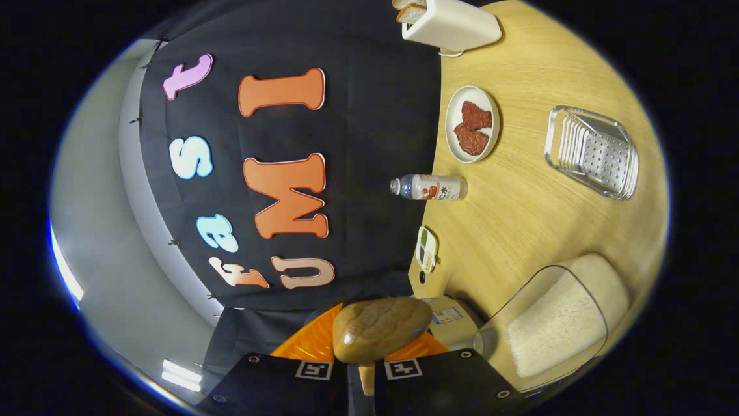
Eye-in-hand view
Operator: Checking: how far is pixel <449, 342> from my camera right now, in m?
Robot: 0.264
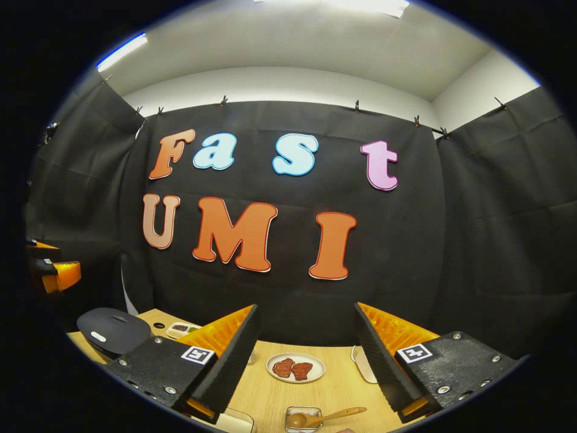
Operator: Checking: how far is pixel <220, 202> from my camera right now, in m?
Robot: 0.785
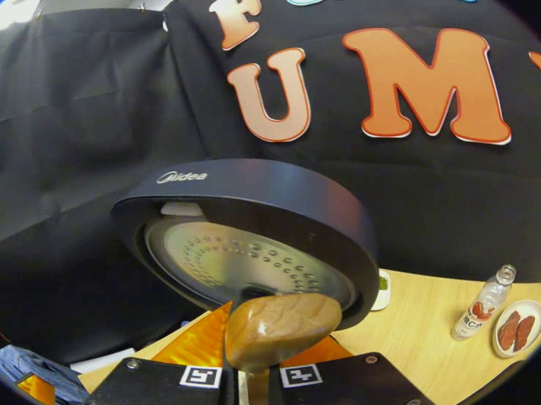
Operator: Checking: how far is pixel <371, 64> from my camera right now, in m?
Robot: 0.402
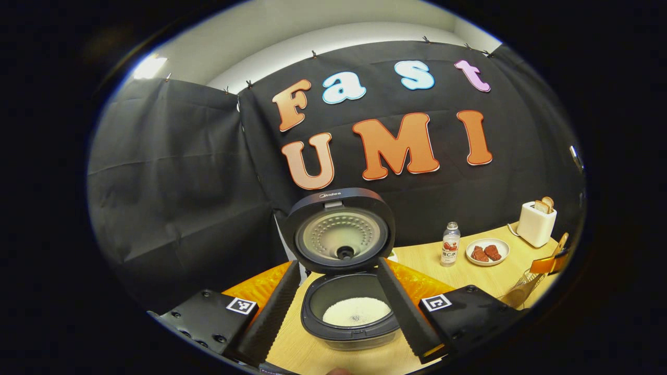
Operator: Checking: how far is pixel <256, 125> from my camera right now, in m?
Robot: 1.009
